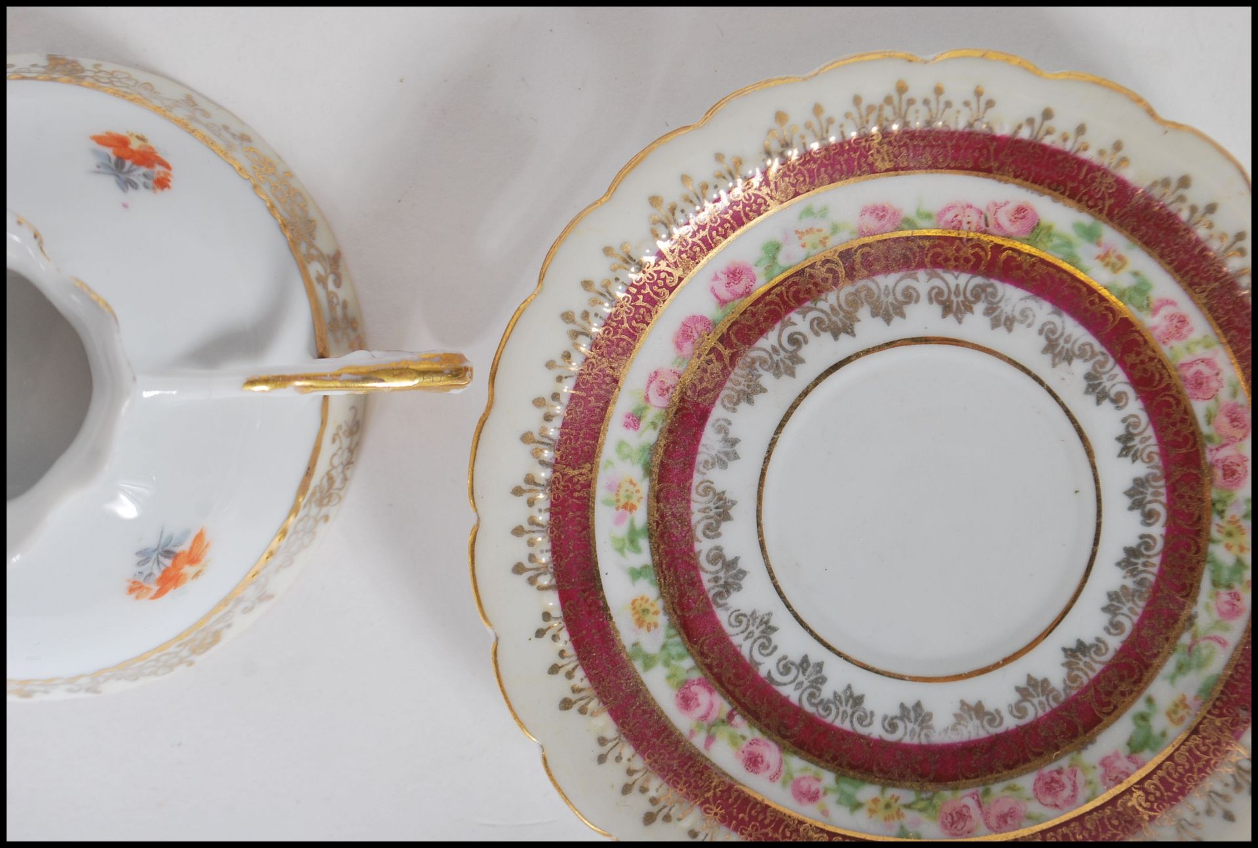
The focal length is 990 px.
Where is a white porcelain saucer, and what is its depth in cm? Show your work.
Pixel: (887, 472)
Opposite edges: (623, 837), (1145, 107)
Span in the image = sqrt((1145 - 623)**2 + (837 - 107)**2) = 897 px
True span ~ 15.3 cm
Distance from the camera = focal length * true span / span in the image = 990 * 15.3 / 897 = 16.9 cm
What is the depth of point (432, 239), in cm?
18.3
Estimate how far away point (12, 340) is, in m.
0.14
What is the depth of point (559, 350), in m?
0.16
